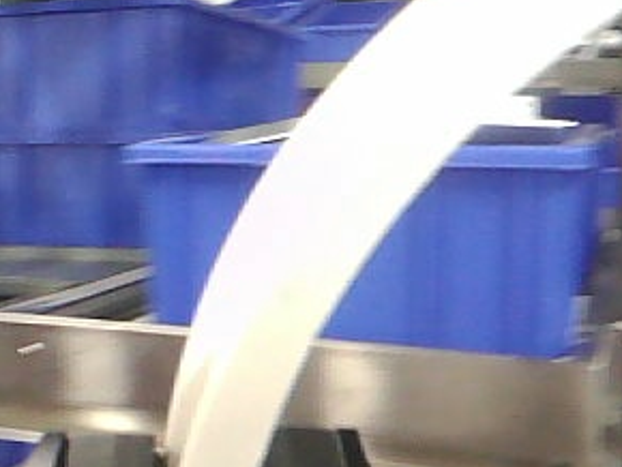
(1) How far away from the viewer does the point at [457, 393] sit?
A: 0.781m
B: 0.450m
Solution: A
(2) Please compare the point at [110, 26] and the pipe located at [376, 142] and say which is nearer to the camera.
A: the point at [110, 26]
B: the pipe located at [376, 142]
Solution: B
(3) I want to know how far the pipe located at [376, 142] is from the point at [252, 65].
A: 1.469m
B: 5.184m
C: 3.405m
D: 2.237m
Solution: A
(4) Seen from the camera, which is farther off, the point at [252, 65] or the point at [144, 358]?
A: the point at [252, 65]
B: the point at [144, 358]
Solution: A
(5) the depth at the point at [412, 170]?
A: 0.388m
B: 0.188m
C: 0.802m
D: 0.091m
Solution: D
(6) Is the point at [269, 277] located more distant from the camera compared to the point at [41, 54]?
A: No
B: Yes
Solution: A
(7) How far is the point at [269, 277] away from the point at [457, 393]?
A: 1.347m
B: 0.704m
Solution: B
(8) What distance separates the point at [144, 358] from the point at [41, 54]?
A: 0.676m
B: 2.818m
C: 1.380m
D: 5.756m
Solution: A
